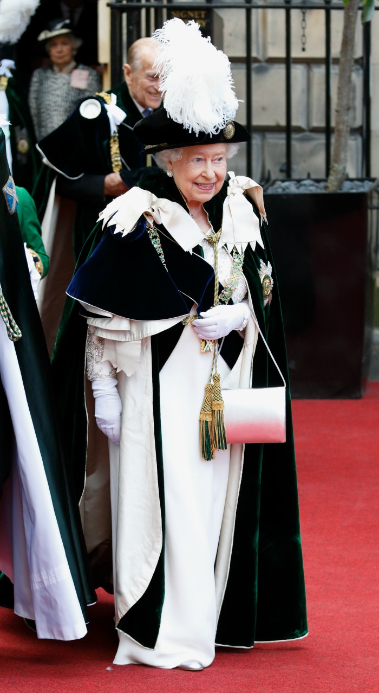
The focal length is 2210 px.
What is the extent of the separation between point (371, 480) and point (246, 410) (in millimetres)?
3806

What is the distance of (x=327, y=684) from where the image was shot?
589 centimetres

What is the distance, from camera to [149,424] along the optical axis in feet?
20.0

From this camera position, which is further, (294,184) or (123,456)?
(294,184)

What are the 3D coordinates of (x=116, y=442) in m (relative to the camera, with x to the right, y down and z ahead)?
(-0.21, 0.27, 6.25)

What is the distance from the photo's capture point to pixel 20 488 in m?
5.95

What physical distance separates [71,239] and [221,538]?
443 cm

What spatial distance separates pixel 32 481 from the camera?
575cm

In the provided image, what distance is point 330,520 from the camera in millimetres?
8797

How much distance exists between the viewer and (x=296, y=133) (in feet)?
53.7

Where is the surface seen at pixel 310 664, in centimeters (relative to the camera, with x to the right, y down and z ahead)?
(34, 89, 621)

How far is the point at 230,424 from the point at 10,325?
2.60ft

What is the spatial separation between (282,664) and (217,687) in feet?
1.52

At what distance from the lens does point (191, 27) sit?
20.0 feet

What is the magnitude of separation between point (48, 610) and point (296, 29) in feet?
34.7

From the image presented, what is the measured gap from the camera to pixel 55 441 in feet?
19.4

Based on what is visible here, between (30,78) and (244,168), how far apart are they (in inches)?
66.9

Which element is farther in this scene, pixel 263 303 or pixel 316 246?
pixel 316 246

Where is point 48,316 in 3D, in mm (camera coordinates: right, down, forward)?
(-701, -147, 10984)

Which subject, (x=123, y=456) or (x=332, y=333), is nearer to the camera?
(x=123, y=456)

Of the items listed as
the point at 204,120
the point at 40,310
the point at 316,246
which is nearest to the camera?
the point at 204,120

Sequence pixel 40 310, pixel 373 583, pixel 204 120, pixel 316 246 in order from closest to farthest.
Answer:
pixel 204 120 < pixel 373 583 < pixel 40 310 < pixel 316 246

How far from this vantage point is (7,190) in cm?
579
